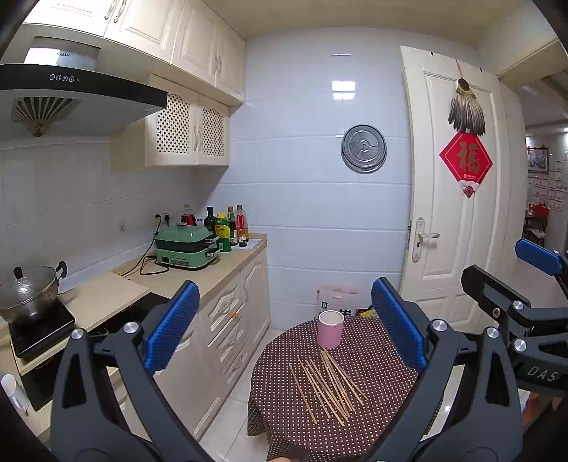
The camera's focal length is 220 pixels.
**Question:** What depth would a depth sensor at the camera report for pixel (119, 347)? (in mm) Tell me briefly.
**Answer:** It's about 52 millimetres away.

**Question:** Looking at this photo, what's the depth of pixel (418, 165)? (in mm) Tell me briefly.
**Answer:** I'd estimate 927 millimetres.

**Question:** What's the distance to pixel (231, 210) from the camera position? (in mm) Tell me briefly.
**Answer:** The depth is 1354 millimetres.

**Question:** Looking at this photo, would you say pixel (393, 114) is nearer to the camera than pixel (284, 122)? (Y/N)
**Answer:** Y

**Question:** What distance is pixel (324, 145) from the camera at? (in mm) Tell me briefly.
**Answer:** Depth: 1247 millimetres.

